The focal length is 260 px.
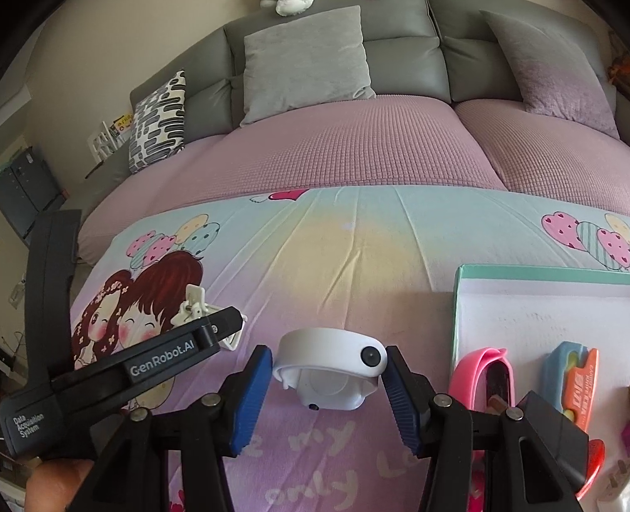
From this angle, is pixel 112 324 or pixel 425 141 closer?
pixel 112 324

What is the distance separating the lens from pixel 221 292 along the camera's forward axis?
23.2 cm

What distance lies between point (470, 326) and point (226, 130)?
105.5cm

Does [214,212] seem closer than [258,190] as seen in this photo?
Yes

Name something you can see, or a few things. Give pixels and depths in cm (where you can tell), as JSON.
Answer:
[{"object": "pink wristband", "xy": [477, 370], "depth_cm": 9.6}, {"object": "purple-grey pillow", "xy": [556, 69]}, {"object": "patterned pillow", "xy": [157, 123], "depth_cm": 79.2}, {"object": "green-rimmed white tray", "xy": [527, 311], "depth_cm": 13.3}]

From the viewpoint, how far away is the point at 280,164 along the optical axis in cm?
41.1

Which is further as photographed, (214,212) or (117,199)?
(117,199)

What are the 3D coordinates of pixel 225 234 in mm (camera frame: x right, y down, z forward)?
(-108, -28, 297)

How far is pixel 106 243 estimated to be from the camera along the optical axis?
26.04 inches

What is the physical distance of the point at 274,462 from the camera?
12.2 centimetres

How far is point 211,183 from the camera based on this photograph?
0.463 m

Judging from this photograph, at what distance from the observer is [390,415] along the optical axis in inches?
4.97

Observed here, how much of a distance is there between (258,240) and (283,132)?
358 mm

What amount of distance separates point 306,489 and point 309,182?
1.147 ft

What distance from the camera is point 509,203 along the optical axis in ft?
0.698

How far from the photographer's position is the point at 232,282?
0.776 ft

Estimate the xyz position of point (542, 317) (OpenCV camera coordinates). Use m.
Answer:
(0.162, 0.038, 0.124)

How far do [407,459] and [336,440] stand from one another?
1.77 inches
